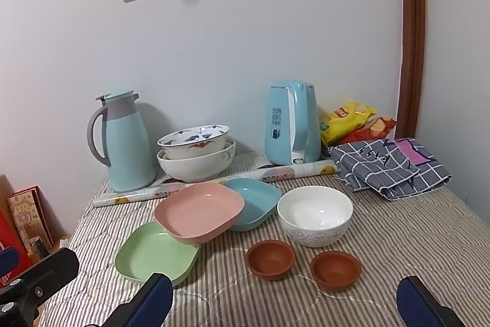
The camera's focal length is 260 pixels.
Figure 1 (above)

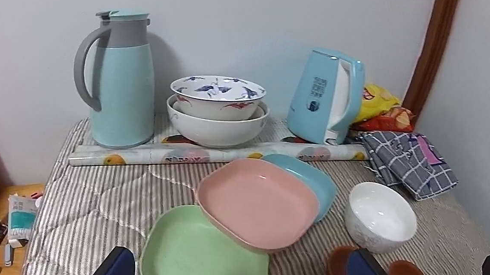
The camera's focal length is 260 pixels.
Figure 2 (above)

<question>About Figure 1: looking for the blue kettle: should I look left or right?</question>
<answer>left</answer>
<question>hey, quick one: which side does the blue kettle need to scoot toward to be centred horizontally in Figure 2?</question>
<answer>left</answer>
